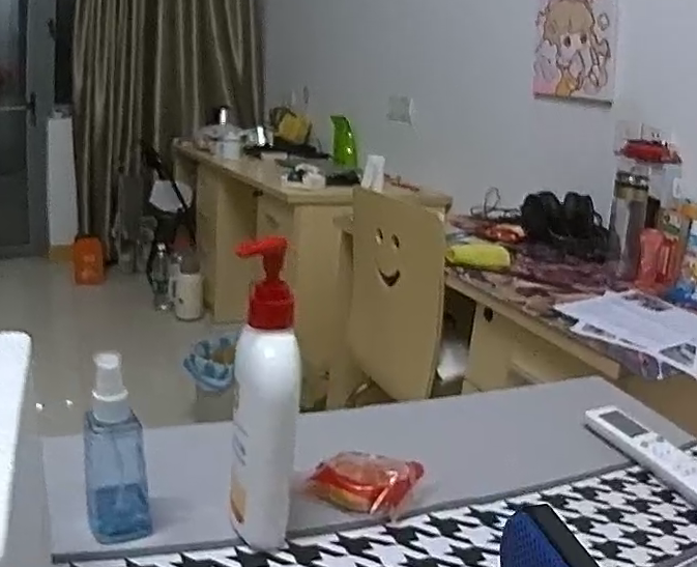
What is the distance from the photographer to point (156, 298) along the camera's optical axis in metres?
3.012

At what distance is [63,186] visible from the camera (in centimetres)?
348.7

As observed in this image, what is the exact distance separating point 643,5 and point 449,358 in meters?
0.958

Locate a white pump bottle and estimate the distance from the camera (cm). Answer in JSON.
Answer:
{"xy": [264, 421], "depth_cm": 36.0}

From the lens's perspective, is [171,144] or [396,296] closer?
[396,296]

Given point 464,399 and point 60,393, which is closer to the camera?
point 464,399

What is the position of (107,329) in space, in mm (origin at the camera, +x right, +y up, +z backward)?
(-1036, -193, -2611)

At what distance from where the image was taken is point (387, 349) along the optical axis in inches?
53.26

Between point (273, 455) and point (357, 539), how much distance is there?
98 mm

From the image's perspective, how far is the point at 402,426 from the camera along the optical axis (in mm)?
570

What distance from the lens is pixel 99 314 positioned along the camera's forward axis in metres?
2.753

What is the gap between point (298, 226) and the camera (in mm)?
1880

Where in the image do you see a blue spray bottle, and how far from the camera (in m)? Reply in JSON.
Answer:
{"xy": [118, 463], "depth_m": 0.360}

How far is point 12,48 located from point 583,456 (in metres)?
3.769

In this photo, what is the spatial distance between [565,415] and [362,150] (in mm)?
2140

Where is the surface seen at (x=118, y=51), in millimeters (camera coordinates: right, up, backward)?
(-1270, 1358, -3330)

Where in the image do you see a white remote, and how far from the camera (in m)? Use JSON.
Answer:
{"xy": [665, 457], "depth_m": 0.515}

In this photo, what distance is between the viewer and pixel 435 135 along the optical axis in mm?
2160

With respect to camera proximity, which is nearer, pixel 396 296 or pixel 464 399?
pixel 464 399

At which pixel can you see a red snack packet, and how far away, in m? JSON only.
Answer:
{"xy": [365, 480], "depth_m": 0.442}

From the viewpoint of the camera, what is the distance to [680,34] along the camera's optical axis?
122.5 centimetres
